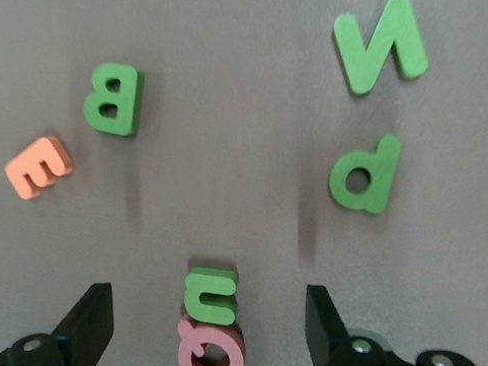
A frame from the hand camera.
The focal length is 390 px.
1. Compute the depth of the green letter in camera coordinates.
In camera coordinates, the green letter has a depth of 18.8 cm.
